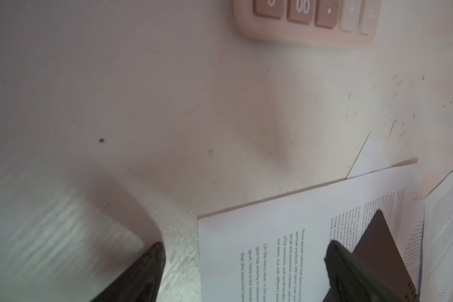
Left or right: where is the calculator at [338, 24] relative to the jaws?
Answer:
Right, judging by the image.
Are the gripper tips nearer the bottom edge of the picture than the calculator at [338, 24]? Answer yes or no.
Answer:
Yes.
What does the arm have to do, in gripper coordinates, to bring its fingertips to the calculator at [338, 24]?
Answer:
You'd move 6.5 centimeters right, 10.7 centimeters up and 7.8 centimeters forward.
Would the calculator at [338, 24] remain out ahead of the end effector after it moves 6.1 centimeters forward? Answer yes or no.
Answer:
yes
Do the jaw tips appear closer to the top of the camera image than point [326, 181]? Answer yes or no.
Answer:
No.
